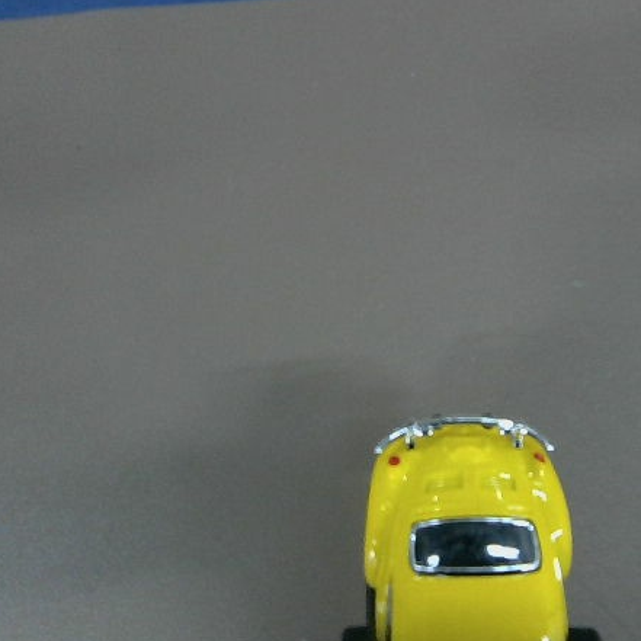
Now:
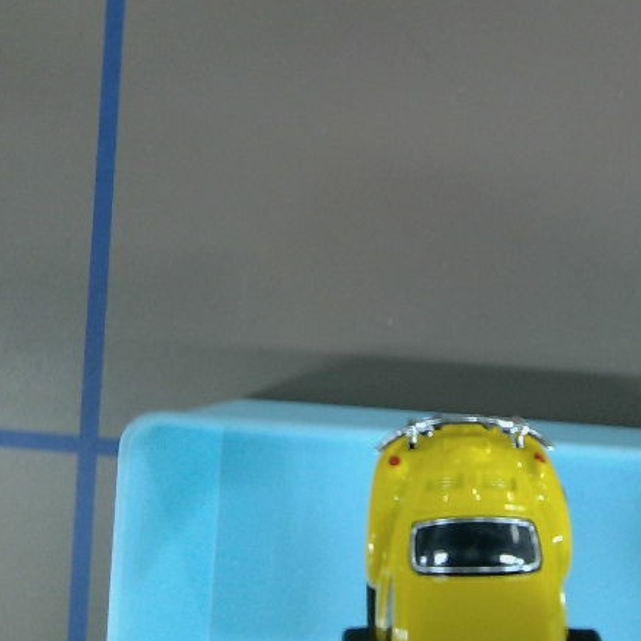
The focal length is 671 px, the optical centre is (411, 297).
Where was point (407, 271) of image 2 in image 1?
out of view
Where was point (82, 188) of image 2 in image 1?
out of view
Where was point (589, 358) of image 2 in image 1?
out of view
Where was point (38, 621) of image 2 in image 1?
out of view
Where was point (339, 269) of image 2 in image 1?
out of view
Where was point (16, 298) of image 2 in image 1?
out of view
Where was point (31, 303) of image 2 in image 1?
out of view
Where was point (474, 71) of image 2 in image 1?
hidden
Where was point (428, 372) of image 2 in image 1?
out of view
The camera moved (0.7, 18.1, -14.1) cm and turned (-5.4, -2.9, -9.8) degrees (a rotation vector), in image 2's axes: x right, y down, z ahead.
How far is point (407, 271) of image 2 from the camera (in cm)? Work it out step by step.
In image 1: out of view, so can't triangulate
Depth ≈ 35.9 cm
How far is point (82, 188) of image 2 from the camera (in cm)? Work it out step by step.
In image 1: out of view, so can't triangulate
Depth ≈ 36.3 cm
